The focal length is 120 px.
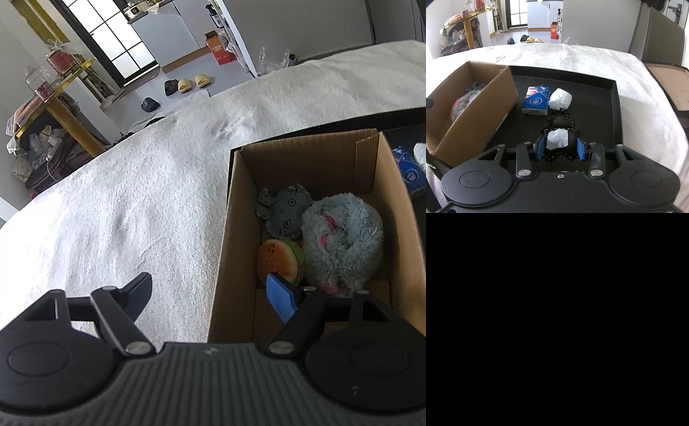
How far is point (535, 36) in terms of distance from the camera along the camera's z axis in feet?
5.761

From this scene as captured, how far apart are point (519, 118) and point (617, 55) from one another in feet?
1.486

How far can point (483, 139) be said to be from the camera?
0.510 ft

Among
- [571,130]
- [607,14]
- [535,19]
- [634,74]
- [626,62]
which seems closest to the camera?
[571,130]

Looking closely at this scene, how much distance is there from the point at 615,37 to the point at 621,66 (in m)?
1.067

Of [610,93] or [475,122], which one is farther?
[610,93]

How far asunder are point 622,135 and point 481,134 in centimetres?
21.2

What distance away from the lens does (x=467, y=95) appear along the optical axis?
17.4cm

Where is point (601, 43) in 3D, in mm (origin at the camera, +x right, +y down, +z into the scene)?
(456, -732, 1197)

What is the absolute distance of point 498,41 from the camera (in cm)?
168.4

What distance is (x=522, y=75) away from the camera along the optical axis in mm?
305

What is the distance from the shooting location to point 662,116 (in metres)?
0.230

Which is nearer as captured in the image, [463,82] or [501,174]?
[501,174]

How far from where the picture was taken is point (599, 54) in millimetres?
425

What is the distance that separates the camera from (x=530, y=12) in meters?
1.723

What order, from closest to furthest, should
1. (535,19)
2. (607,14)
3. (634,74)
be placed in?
(634,74) → (607,14) → (535,19)

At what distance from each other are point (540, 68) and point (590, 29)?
1153 mm

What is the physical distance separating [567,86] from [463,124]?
0.224 m

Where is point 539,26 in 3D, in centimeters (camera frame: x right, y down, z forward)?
(-41.2, -158.6, 195.5)

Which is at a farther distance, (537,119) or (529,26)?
(529,26)

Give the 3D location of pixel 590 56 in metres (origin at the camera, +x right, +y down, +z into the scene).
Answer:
(0.106, -0.188, 0.411)

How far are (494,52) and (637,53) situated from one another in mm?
1325

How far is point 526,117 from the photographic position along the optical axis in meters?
0.216
